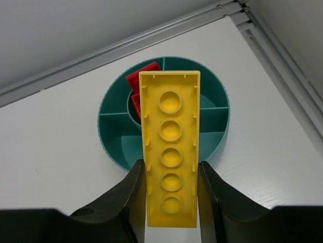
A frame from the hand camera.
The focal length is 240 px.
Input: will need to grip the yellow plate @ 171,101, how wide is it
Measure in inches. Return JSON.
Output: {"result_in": 1.2}
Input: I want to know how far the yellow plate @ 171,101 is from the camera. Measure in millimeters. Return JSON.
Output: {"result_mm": 129}
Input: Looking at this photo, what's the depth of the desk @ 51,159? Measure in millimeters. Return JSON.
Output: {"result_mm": 367}
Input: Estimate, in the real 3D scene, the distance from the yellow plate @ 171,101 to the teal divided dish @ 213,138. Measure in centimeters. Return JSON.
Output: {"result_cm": 19.4}
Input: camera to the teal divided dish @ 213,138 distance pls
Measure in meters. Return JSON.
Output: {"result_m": 0.315}
